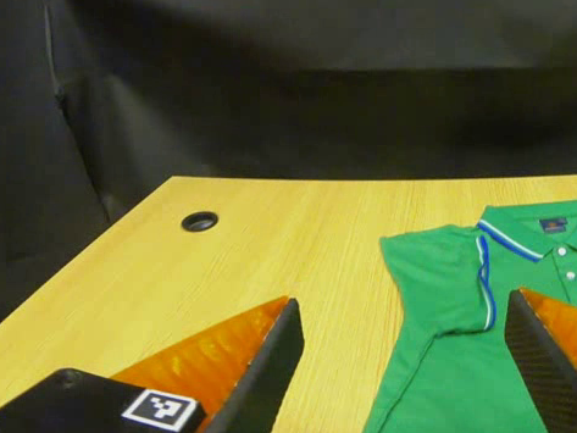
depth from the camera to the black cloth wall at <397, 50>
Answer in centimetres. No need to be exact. Approximately 46cm.
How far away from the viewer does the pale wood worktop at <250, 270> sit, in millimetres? Approximately 412mm.
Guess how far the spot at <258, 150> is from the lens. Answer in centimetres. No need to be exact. Approximately 64cm.
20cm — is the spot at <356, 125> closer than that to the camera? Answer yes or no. No.
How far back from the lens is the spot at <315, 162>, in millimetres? Approximately 612mm.
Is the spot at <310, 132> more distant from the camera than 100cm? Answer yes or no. No.
